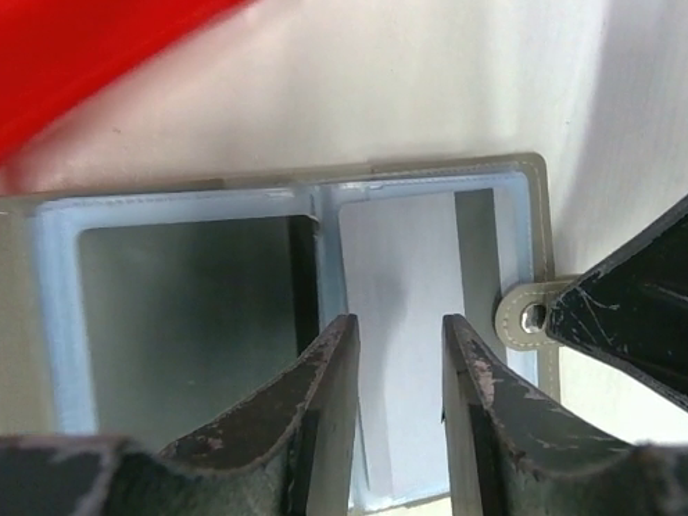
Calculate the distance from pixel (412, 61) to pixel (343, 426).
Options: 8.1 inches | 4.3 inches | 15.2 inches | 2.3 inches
4.3 inches
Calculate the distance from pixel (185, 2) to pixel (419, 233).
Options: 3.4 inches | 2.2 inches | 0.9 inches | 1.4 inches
3.4 inches
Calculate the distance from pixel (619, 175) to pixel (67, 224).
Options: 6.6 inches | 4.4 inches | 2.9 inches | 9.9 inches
6.6 inches
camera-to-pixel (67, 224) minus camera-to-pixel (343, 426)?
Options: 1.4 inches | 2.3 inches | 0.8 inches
0.8 inches
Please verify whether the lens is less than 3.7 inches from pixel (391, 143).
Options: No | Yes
No
